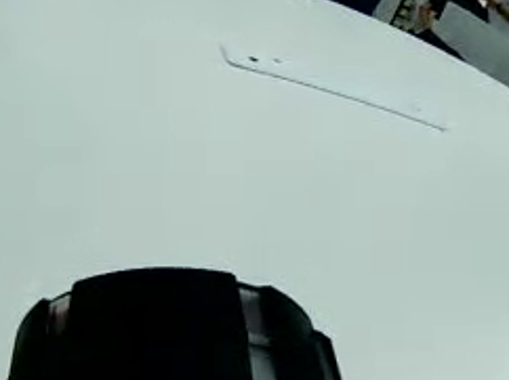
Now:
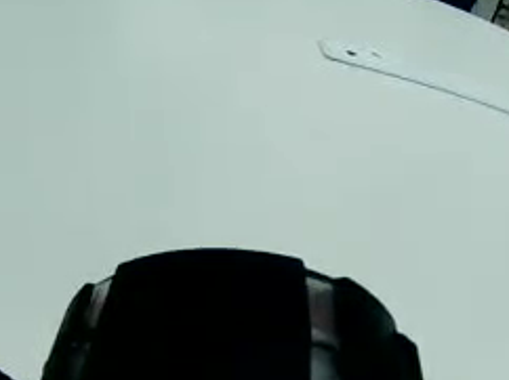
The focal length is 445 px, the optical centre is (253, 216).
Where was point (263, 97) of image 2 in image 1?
[172, 107]
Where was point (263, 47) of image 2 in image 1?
[171, 55]
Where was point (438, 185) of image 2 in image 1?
[337, 190]
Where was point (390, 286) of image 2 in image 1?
[296, 285]
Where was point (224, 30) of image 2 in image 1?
[132, 37]
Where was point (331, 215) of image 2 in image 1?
[239, 221]
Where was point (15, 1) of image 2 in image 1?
out of view
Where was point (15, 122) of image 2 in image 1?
out of view
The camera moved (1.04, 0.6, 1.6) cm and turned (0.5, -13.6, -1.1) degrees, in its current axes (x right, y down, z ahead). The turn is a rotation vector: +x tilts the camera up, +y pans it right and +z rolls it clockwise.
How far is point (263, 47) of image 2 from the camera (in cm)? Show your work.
Same point in image 1: (171, 55)
Lens distortion: too large to triangulate
Estimated depth ≈ 38.1 cm
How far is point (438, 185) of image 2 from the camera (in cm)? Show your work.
Same point in image 1: (337, 190)
Lens distortion: too large to triangulate
Estimated depth ≈ 27.5 cm
